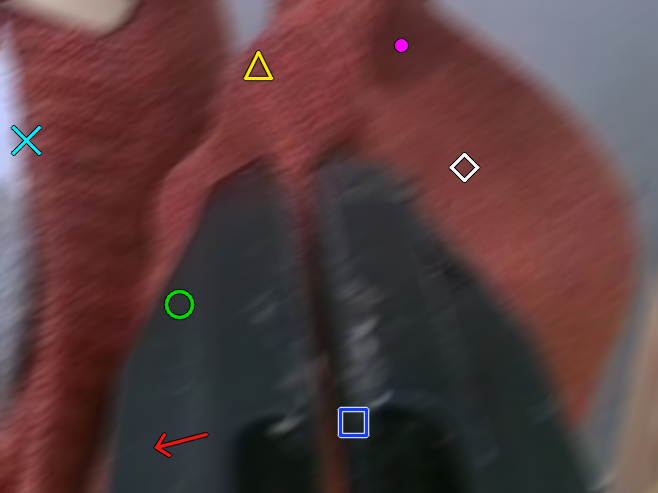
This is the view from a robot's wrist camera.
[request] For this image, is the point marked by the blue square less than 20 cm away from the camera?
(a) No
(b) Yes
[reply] (b) Yes
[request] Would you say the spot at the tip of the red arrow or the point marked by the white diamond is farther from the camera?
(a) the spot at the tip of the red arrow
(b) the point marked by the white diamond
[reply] (b) the point marked by the white diamond
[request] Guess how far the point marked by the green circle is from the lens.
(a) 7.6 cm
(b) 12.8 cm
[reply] (a) 7.6 cm
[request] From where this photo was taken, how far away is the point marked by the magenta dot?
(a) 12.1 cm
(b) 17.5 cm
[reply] (a) 12.1 cm
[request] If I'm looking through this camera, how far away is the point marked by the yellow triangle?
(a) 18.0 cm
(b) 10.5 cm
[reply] (b) 10.5 cm
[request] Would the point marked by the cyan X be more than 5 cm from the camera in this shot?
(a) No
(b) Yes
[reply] (b) Yes
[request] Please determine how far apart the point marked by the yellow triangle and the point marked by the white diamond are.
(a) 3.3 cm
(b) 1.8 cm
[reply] (a) 3.3 cm
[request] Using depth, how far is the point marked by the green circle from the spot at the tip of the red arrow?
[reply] 1.4 cm.
